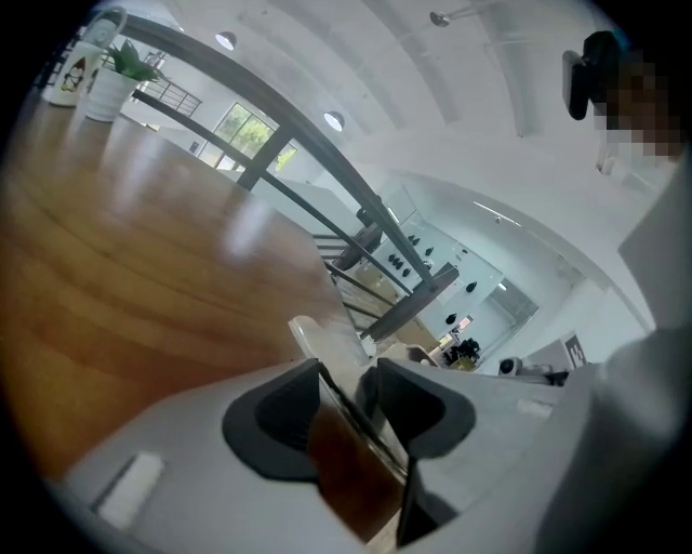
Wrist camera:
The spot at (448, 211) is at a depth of 341.1 centimetres.
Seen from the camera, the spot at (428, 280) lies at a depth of 133.4 centimetres.
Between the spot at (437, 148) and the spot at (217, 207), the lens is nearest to the spot at (217, 207).
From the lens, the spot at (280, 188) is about 52.7 centimetres away.
